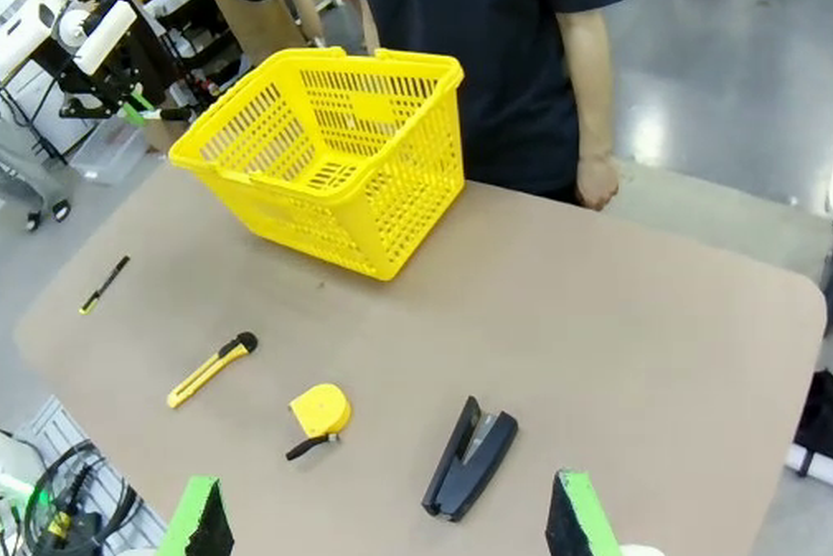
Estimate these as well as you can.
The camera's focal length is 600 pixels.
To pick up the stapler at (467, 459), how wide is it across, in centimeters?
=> 5.1 centimeters, roughly.
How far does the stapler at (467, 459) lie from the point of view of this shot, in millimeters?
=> Approximately 542 millimeters.
